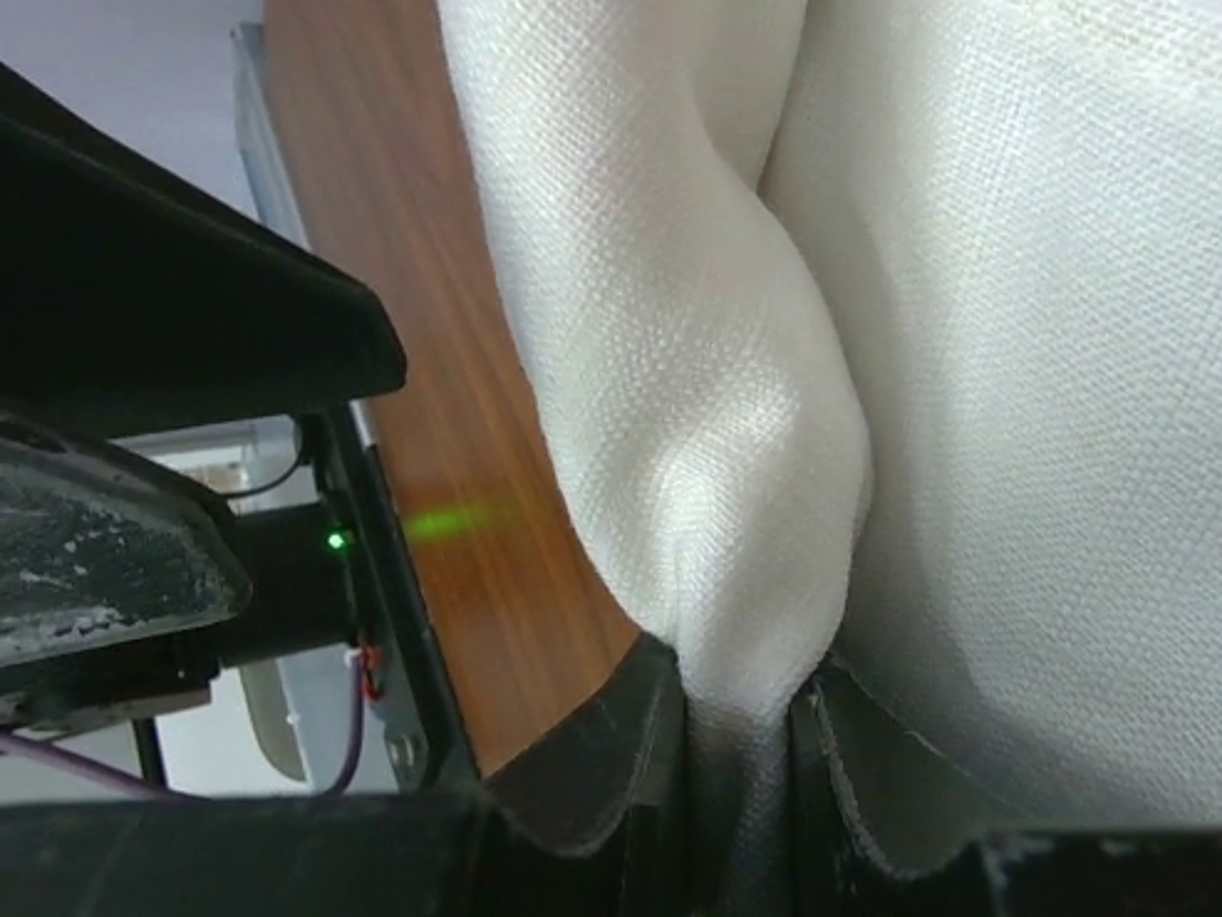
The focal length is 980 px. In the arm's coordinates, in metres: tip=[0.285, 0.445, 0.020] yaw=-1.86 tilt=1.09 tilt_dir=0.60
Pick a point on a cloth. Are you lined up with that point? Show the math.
Cloth: at (1057, 343)
Where the gripper would land if lowered straight down: (790, 614)
Gap right in the image: about 0.049 m
Gap up in the image: about 0.047 m
Image right, in the arm's axes = (cos(yaw), sin(yaw)) = (cos(-1.86), sin(-1.86)) = (-0.285, -0.958)
Image up, in the arm's axes = (-sin(yaw), cos(yaw)) = (0.958, -0.285)
Move = gap right * image right + gap up * image up = 0.049 * (-0.285, -0.958) + 0.047 * (0.958, -0.285) = (0.031, -0.060) m
New position = tip + move = (0.285, 0.445) + (0.031, -0.060) = (0.316, 0.385) m
Distance to move = sqrt(0.031^2 + (-0.060)^2) = 0.068 m
Lined up (within 0.02 m)? 0.068 >= 0.02, so no
